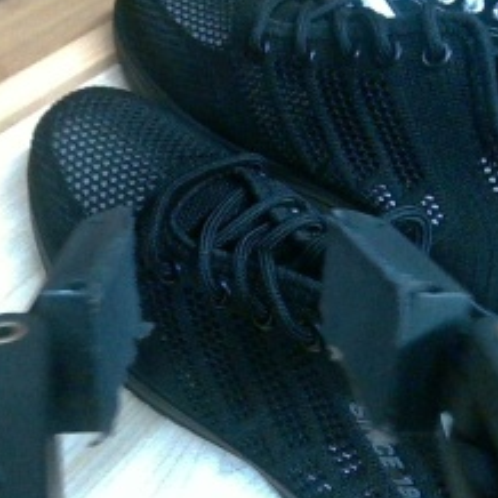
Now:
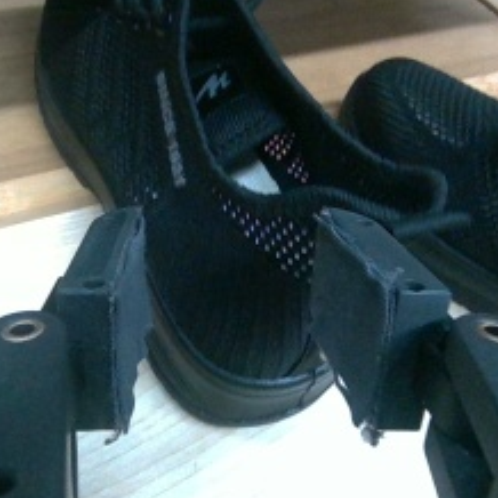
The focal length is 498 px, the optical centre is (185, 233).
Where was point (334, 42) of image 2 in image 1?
out of view
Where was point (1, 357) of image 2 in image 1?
on the gripper
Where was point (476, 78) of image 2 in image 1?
out of view
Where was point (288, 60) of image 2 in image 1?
out of view
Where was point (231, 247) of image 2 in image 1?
moved
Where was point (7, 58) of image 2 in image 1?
out of view
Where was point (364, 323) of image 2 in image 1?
on the gripper
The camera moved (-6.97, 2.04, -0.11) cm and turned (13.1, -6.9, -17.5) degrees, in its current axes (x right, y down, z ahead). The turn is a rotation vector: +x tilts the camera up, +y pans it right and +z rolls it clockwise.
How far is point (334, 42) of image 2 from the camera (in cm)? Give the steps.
Same point in image 1: out of view, so can't triangulate
Estimated depth ~ 36.3 cm
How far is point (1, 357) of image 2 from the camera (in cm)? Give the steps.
Same point in image 1: it moves with the camera, so can't triangulate
Estimated depth ~ 6.7 cm
